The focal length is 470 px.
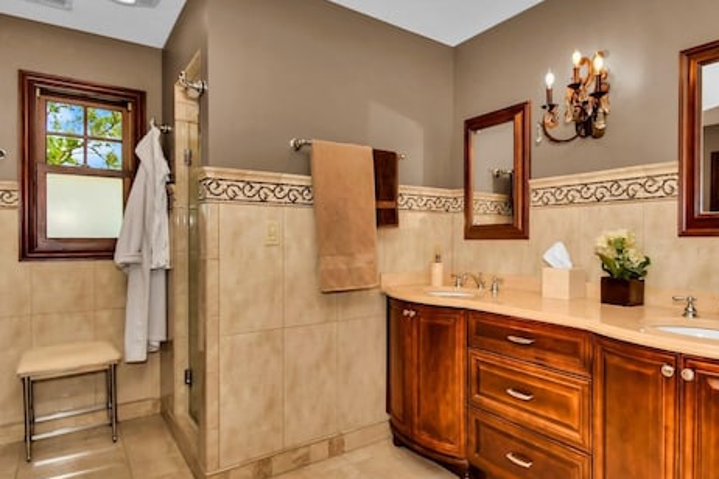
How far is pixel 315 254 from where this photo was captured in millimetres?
2473

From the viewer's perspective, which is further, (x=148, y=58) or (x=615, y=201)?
(x=148, y=58)

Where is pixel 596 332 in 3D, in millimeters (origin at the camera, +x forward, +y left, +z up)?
(1544, -825, -320)

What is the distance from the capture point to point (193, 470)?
2466 millimetres

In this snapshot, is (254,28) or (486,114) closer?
(254,28)

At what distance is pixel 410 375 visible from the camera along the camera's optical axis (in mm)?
2434

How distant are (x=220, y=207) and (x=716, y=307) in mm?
2132

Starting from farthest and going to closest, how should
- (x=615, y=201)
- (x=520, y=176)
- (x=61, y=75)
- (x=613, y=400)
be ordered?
(x=61, y=75) > (x=520, y=176) > (x=615, y=201) > (x=613, y=400)

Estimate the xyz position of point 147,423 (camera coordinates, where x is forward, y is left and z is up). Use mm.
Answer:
(3123, 1298, -1140)

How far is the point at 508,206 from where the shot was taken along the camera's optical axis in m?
2.59

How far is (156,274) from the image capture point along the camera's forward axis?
2.90 meters

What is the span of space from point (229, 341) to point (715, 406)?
1.91 meters

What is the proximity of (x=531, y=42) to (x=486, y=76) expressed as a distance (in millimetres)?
362

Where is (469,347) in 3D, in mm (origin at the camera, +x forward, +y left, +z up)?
(2102, -508, -491)

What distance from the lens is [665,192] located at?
1.83 metres

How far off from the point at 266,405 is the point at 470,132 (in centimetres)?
193

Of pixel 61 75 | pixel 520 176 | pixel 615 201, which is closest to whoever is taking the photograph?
pixel 615 201

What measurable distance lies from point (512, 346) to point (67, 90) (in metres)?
2.98

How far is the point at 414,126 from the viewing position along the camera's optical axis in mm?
2853

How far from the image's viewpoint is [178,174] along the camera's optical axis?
9.22 feet

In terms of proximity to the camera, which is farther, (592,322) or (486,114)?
(486,114)

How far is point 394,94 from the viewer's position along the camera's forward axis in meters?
2.77

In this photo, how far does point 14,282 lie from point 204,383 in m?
1.47
